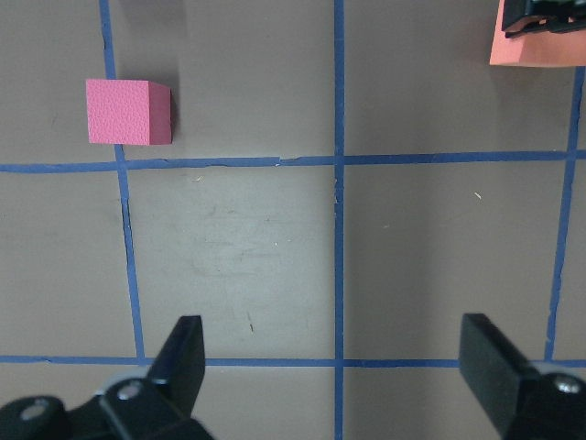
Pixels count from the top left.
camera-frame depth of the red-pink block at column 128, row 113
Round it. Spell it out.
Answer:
forty centimetres
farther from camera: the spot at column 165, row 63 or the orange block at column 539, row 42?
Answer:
the spot at column 165, row 63
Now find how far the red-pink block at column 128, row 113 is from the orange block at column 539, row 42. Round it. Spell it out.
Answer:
thirty-seven centimetres
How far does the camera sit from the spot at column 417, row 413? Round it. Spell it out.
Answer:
fifty-one centimetres
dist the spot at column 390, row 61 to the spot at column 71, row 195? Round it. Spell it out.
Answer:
thirty-eight centimetres
